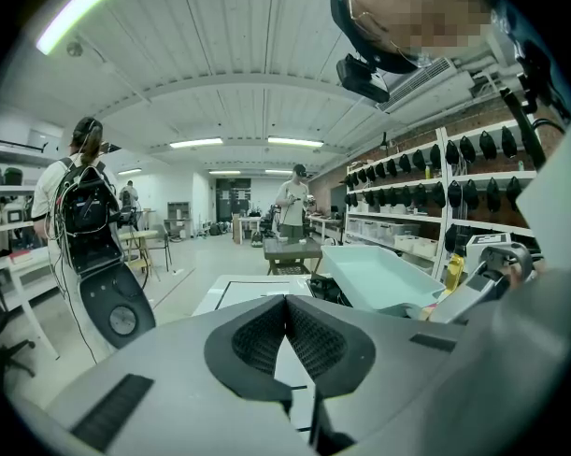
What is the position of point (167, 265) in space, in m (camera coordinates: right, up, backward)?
(-2.148, -0.695, -2.096)

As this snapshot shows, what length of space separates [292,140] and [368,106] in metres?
1.67

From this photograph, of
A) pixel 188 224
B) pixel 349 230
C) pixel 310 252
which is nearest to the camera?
pixel 310 252

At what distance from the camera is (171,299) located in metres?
1.39

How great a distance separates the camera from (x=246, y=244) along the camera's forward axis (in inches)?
164.44

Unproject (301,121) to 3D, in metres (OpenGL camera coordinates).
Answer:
(0.354, 2.348, -2.689)

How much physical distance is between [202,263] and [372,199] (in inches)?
136.27

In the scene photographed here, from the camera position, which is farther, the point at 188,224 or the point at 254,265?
the point at 188,224

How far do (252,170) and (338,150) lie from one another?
301.8cm

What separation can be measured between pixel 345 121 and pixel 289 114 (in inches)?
48.39

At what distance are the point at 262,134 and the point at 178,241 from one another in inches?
166.10

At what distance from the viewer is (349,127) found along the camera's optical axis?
2.76 meters

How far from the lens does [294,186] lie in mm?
1961

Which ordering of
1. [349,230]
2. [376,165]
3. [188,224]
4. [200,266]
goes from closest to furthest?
[376,165] < [200,266] < [349,230] < [188,224]

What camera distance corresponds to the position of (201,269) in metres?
2.33

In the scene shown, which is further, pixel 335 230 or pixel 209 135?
pixel 335 230

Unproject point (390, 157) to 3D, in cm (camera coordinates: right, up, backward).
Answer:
(159.7, 107.7, -174.1)

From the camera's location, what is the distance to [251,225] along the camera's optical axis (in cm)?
505.4

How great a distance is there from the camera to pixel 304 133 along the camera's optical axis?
3190 mm

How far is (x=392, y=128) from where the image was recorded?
217.8 centimetres

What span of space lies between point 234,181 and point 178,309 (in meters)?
4.57

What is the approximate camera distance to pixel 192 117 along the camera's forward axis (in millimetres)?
2146

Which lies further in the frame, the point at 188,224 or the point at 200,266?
the point at 188,224
